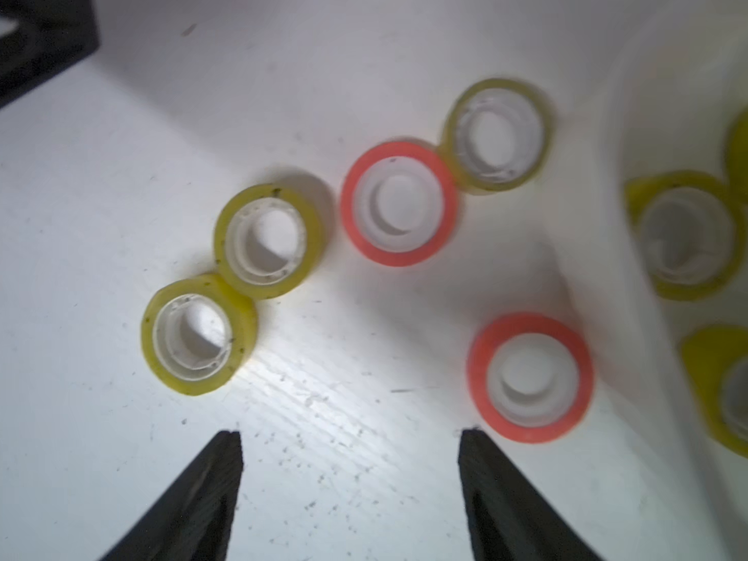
The side offset from the fingertips to the tape roll at <190, 361> works out to 74 millimeters left.
Along where the gripper points, the separation between its tips and the tape roll at <190, 361> is 58 millimeters.
